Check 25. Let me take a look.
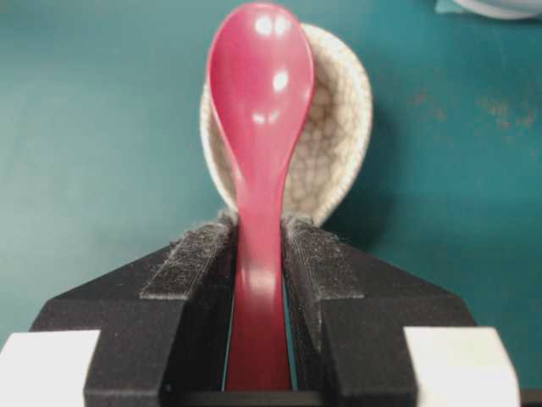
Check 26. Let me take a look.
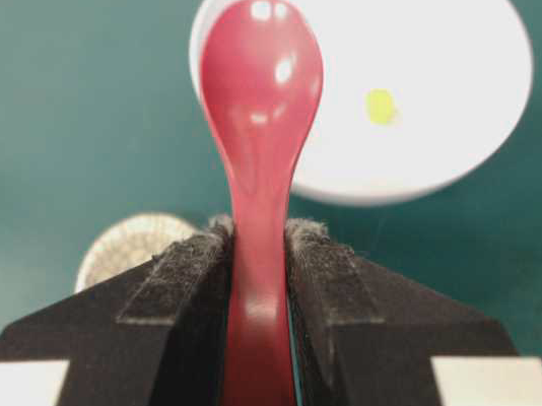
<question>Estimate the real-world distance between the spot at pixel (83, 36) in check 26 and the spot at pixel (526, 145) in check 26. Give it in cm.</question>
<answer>About 27.0 centimetres.</answer>
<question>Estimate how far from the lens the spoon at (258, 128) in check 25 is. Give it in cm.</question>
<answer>18.2 centimetres or so.</answer>
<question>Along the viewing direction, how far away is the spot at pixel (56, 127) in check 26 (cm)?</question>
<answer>It's about 37.0 centimetres away.</answer>
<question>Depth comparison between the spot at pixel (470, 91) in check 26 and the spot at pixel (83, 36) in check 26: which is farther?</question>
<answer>The spot at pixel (83, 36) in check 26.</answer>
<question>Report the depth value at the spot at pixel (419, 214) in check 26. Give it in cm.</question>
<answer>The spot at pixel (419, 214) in check 26 sits about 34.2 centimetres away.</answer>
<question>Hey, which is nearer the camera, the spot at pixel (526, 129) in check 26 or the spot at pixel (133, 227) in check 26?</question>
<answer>It looks like the spot at pixel (133, 227) in check 26 is nearer.</answer>
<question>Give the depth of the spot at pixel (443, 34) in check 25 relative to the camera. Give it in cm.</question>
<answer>It's 24.7 centimetres away.</answer>
